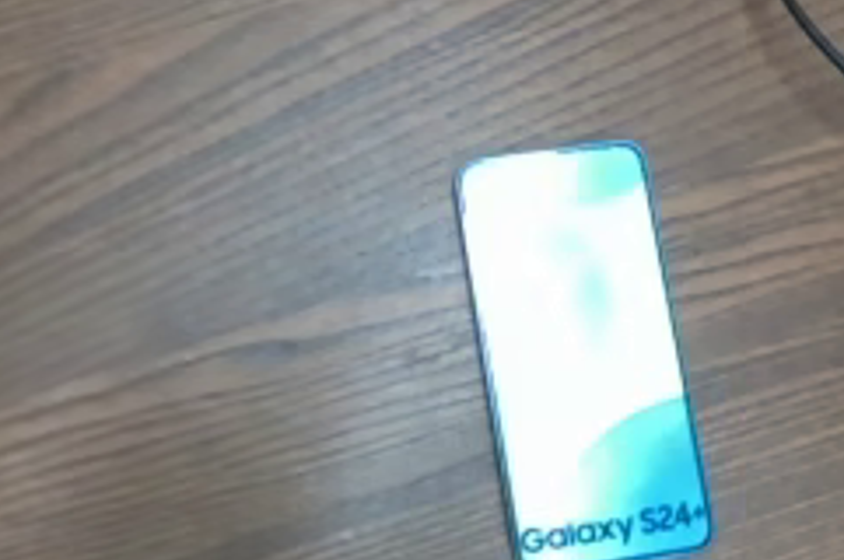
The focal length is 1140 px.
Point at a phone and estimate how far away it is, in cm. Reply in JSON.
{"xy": [600, 460], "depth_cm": 42.7}
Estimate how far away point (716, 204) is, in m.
0.458
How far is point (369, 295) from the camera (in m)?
0.439
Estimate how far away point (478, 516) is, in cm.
42.7
